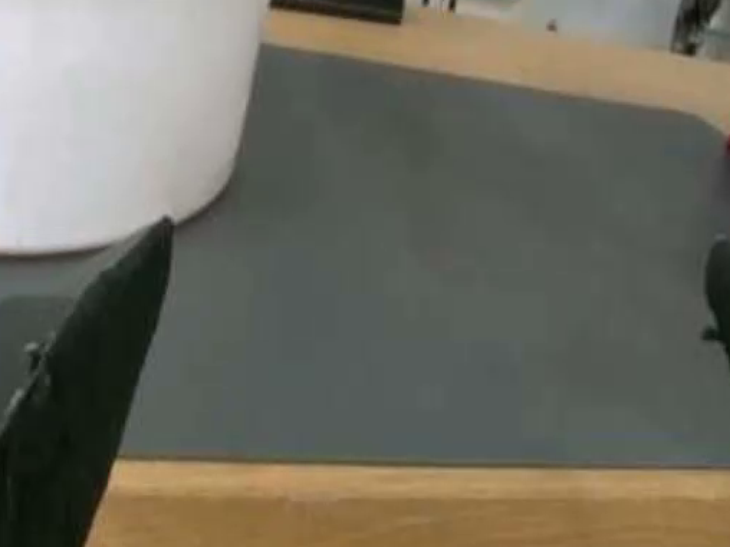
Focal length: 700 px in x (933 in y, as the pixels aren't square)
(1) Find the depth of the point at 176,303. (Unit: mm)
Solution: 270 millimetres
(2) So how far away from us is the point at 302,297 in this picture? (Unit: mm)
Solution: 289 millimetres
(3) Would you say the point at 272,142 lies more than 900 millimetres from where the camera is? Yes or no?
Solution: no
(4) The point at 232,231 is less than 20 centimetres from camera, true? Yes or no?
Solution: no
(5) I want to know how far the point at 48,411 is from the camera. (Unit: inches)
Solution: 3.5 inches
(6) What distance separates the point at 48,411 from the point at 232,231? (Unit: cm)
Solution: 23.3 centimetres
